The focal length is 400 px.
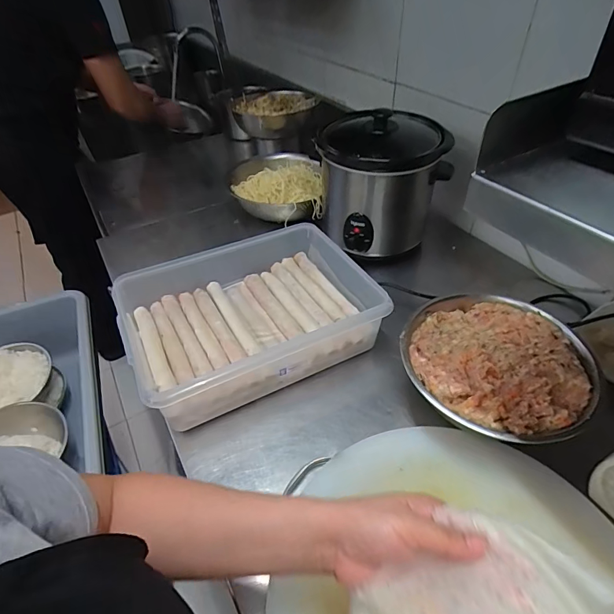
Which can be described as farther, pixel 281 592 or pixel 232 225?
pixel 232 225

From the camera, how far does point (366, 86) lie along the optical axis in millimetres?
968

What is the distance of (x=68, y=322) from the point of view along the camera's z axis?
901 millimetres

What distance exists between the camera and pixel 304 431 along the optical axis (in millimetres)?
537

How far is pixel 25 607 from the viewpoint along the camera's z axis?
163 mm

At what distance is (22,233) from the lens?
86.48 inches

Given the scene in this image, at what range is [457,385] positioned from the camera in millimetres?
480

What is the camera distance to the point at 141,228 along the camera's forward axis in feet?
3.012

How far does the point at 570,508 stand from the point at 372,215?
54.2 centimetres

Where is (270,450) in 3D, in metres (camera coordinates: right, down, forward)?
(-0.047, 0.186, 0.519)

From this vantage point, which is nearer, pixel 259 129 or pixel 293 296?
pixel 293 296

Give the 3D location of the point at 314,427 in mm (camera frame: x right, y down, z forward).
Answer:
(11, 163, 542)

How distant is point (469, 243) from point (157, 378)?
0.637 m

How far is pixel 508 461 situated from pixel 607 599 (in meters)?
0.257

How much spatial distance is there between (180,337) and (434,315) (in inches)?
14.92

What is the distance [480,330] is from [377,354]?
15.8 centimetres

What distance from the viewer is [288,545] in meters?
0.297

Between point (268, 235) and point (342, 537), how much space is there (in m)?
0.516

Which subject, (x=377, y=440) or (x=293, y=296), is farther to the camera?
(x=293, y=296)

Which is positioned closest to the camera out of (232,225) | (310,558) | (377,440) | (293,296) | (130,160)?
(310,558)

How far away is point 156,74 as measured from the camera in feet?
4.337

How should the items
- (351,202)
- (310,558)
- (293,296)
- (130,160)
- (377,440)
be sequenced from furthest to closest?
(130,160) → (351,202) → (293,296) → (377,440) → (310,558)

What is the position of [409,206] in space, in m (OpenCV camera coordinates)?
(0.189, -0.186, 0.738)
